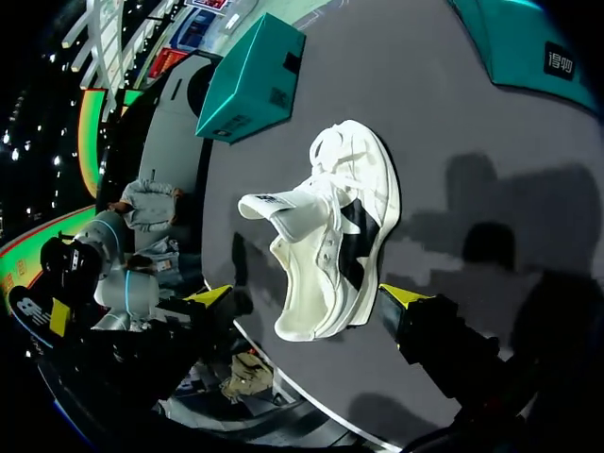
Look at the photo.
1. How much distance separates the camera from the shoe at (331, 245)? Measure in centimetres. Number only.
18.6
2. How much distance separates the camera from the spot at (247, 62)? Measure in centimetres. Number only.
30.7
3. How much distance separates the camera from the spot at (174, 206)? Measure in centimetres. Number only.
208.4
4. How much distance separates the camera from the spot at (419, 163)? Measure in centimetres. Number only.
21.4
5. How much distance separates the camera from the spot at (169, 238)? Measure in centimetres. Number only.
207.2
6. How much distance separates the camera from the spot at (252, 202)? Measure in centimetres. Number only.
15.3
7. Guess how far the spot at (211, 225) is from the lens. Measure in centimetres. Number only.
77.8
